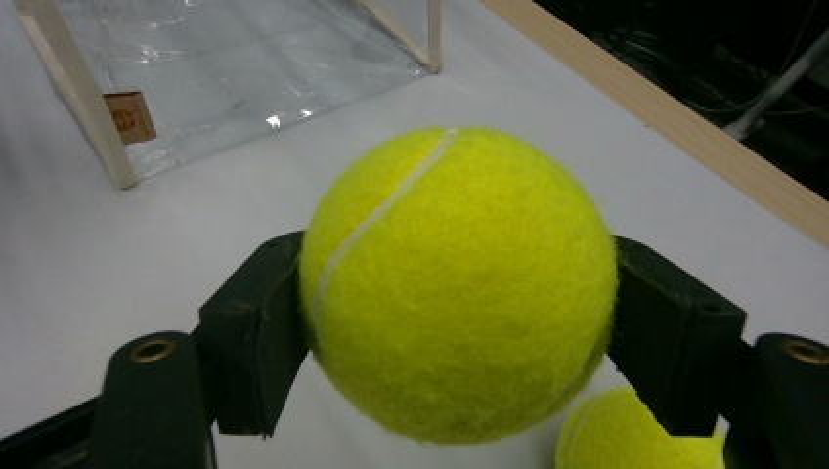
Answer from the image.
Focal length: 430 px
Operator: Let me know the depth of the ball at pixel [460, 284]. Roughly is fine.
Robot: 7 cm
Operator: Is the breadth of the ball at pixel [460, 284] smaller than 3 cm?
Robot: No
